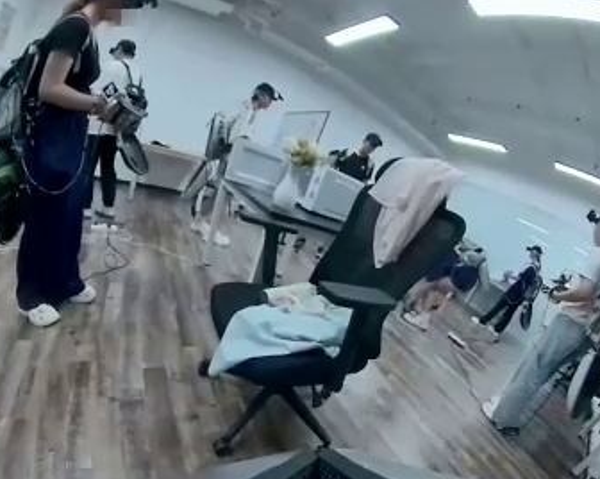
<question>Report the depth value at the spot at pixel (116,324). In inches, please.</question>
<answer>47.4 in</answer>
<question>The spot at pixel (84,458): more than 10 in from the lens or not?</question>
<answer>yes</answer>
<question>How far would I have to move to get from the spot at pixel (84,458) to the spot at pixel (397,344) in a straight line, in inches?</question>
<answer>85.4 in</answer>
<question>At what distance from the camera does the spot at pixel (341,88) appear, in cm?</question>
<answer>477.0 cm</answer>
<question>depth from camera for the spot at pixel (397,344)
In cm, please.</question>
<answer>206.1 cm</answer>
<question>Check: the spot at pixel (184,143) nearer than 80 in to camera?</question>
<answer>no</answer>
